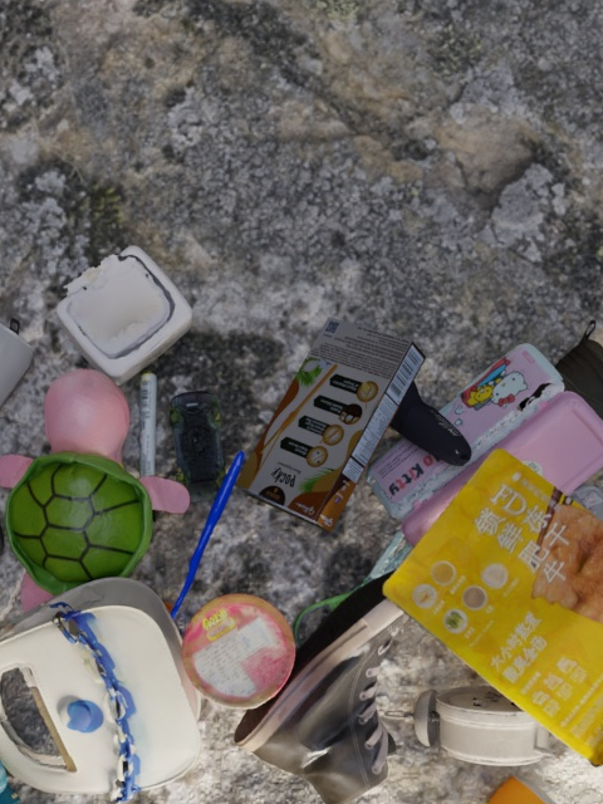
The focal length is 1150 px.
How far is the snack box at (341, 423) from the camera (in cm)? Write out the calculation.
Opposite edges: (378, 331), (282, 510)
Physical span across the line of sight ≈ 18.9 cm
Span in the image = √((378 − 282)² + (510 − 331)²) = 203 px
Distance = focal length × physical span ÷ span in the image = 1150 × 18.9 ÷ 203 = 107.1 cm
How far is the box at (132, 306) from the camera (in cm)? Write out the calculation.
Opposite edges: (78, 349), (167, 276)
Physical span across the line of sight ≈ 10.8 cm
Span in the image = √((167 − 78)² + (349 − 276)²) = 115 px
Distance = focal length × physical span ÷ span in the image = 1150 × 10.8 ÷ 115 = 108.0 cm
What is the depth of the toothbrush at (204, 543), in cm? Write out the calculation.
Opposite edges: (241, 451), (172, 617)
Physical span across the line of sight ≈ 16.8 cm
Span in the image = √((241 − 172)² + (617 − 451)²) = 180 px
Distance = focal length × physical span ÷ span in the image = 1150 × 16.8 ÷ 180 = 107.3 cm
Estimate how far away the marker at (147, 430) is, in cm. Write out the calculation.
Opposite edges: (148, 371), (148, 476)
Physical span across the line of sight ≈ 10.1 cm
Span in the image = 476 − 371 = 105 px
Distance = focal length × physical span ÷ span in the image = 1150 × 10.1 ÷ 105 = 110.6 cm
